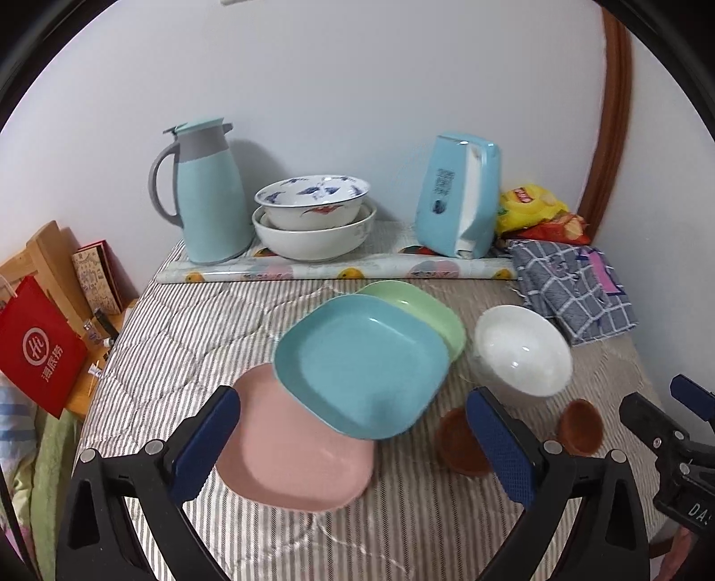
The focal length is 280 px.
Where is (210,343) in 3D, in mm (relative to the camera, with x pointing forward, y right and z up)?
(317, -184, -42)

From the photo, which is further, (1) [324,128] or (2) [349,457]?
(1) [324,128]

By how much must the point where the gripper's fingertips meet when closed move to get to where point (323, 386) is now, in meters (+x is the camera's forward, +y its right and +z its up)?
(0.117, -0.028, -0.036)

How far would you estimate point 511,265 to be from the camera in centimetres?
39.7

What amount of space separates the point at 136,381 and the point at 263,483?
220 mm

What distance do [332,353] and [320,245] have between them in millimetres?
162

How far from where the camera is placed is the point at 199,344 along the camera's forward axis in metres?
0.314

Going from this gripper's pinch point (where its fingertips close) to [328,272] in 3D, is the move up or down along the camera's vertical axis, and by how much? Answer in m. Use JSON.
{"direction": "up", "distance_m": 0.089}

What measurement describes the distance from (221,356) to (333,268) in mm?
196

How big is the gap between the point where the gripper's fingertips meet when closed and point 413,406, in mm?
109

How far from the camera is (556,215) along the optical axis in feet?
1.338

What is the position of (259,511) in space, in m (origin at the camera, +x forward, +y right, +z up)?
(0.184, -0.083, -0.177)

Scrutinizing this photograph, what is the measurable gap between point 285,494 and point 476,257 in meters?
0.433

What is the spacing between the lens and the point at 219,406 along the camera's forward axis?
0.088m

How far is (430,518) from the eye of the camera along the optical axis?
0.184m

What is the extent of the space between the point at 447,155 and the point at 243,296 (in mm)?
375

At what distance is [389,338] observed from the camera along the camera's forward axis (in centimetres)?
28.1

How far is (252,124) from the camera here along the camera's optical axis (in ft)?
1.282

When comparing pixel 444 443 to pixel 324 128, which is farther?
pixel 324 128

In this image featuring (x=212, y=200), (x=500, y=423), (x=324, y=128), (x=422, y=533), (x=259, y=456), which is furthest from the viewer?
(x=324, y=128)

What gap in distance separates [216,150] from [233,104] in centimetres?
13.3

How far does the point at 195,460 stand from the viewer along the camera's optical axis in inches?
2.65

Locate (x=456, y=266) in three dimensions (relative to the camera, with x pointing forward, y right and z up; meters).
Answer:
(0.394, 0.156, 0.067)

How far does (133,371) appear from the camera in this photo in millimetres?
274

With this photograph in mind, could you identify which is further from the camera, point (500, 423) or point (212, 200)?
point (212, 200)

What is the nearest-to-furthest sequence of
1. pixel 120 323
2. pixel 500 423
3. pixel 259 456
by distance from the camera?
1. pixel 500 423
2. pixel 259 456
3. pixel 120 323

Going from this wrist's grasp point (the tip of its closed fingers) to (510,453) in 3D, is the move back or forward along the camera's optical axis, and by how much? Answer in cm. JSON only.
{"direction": "back", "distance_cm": 6.0}
